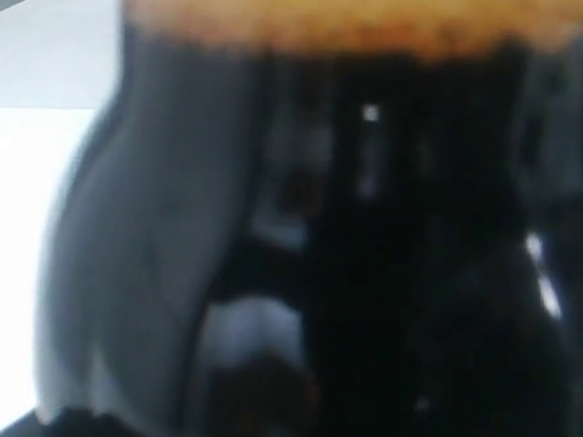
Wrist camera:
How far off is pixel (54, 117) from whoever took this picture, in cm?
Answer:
55.9
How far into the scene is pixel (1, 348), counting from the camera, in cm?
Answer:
30.5
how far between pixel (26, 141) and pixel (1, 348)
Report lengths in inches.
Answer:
10.1
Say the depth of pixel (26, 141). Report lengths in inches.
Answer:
20.4
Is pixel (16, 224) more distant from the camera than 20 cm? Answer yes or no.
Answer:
Yes
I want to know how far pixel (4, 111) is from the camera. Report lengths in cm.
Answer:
59.2
